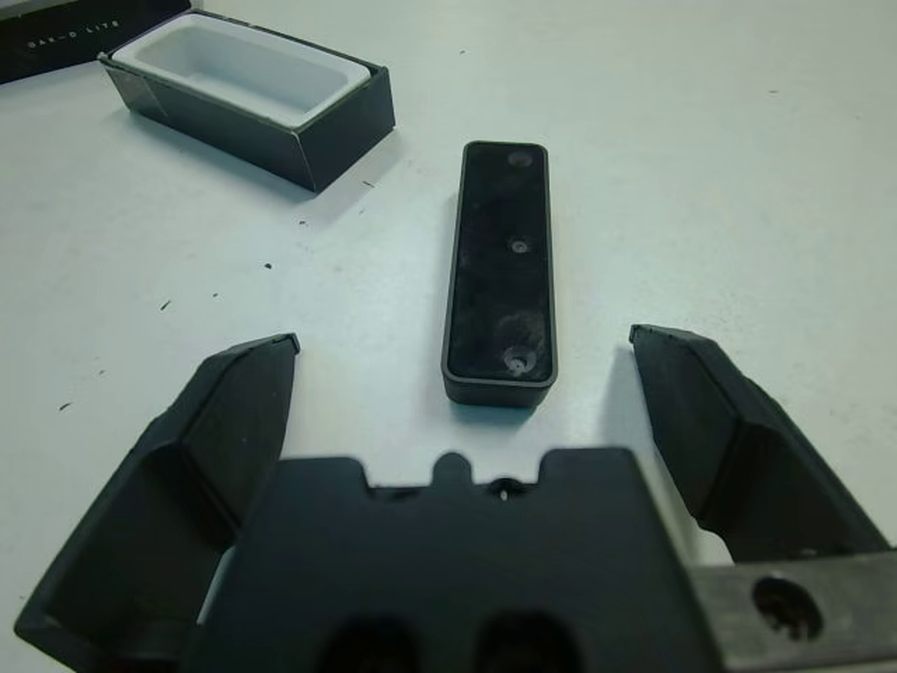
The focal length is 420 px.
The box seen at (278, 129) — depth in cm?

13

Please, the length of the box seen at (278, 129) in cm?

11

